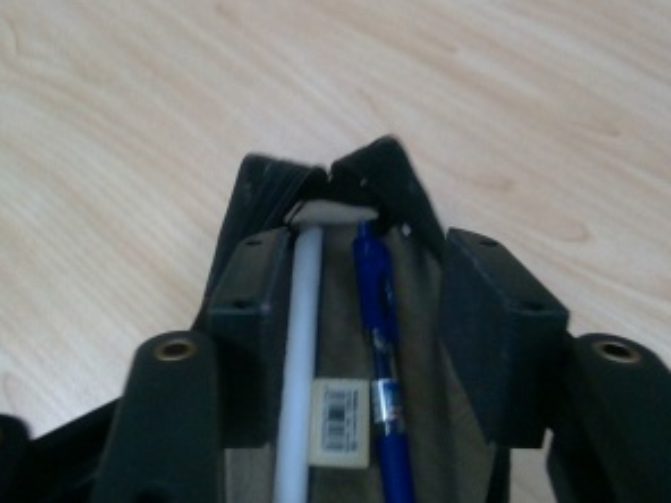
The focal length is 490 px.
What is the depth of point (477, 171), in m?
0.25
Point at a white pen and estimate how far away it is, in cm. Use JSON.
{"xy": [300, 352], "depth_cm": 19.9}
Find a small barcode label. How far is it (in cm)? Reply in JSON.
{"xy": [343, 422], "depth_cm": 19.0}
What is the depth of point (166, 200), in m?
0.25
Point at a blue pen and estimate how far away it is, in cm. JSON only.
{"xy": [381, 352], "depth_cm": 20.3}
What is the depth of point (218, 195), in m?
0.25
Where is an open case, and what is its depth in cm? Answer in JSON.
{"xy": [336, 193], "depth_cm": 19.8}
